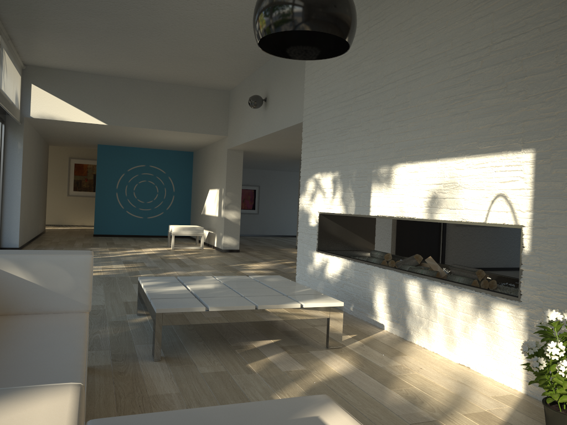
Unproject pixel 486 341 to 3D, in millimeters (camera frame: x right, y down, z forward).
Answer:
(1174, 779, 2833)

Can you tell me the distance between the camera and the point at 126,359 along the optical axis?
2843mm

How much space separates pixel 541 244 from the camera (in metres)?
2.52

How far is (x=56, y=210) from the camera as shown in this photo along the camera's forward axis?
14866 millimetres

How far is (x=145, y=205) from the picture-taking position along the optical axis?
39.6ft

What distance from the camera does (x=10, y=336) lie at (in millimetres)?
1938

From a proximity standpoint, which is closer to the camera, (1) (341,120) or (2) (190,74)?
(1) (341,120)

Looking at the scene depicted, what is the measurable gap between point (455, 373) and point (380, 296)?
1.09 metres

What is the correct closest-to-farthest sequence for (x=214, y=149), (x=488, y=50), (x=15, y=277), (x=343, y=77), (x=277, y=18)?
1. (x=277, y=18)
2. (x=15, y=277)
3. (x=488, y=50)
4. (x=343, y=77)
5. (x=214, y=149)

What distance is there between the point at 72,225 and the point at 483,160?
1434 centimetres

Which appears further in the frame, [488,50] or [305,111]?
[305,111]

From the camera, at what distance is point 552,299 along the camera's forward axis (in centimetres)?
245

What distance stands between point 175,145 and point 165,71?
3272 mm

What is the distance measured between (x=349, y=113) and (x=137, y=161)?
859 cm

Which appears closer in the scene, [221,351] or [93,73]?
[221,351]

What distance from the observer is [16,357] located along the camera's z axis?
1692 millimetres

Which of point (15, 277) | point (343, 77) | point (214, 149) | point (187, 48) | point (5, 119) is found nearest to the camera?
point (15, 277)

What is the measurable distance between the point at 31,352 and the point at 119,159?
10.7m

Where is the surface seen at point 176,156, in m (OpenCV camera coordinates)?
(-2.68, -1.24, 12.33)

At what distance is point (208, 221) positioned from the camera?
1054cm

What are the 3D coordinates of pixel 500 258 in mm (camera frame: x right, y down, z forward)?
(3638, 880, 8219)

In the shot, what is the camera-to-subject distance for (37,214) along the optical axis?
10627mm

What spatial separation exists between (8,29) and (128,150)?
5663mm
